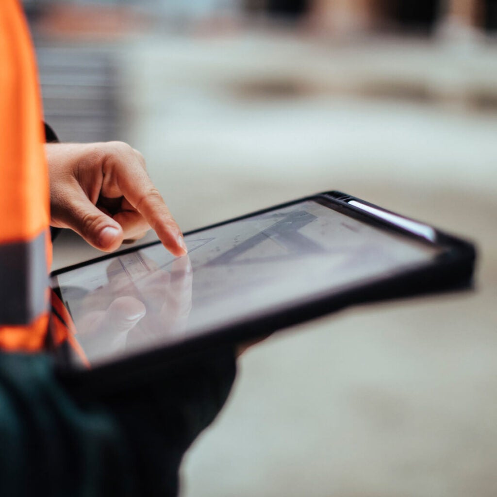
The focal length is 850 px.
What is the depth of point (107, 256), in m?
0.613
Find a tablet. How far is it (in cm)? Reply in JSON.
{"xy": [248, 281], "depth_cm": 51.1}
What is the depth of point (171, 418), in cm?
48.9
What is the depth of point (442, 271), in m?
0.476
